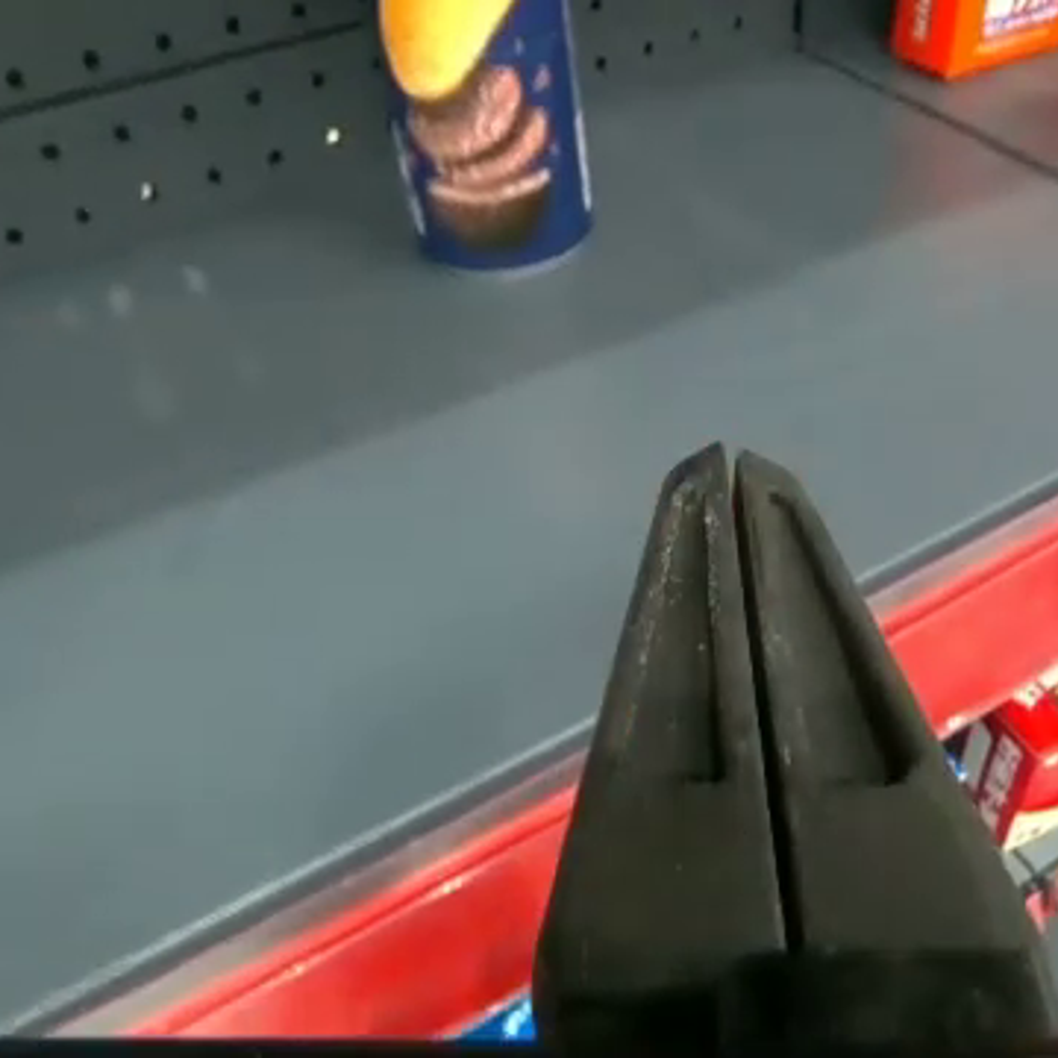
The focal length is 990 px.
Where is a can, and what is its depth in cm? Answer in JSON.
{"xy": [483, 72], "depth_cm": 28.7}
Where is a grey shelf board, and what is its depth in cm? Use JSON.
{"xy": [174, 518], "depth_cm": 27.0}
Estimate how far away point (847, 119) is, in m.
0.418
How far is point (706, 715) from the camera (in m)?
0.082
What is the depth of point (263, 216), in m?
0.385
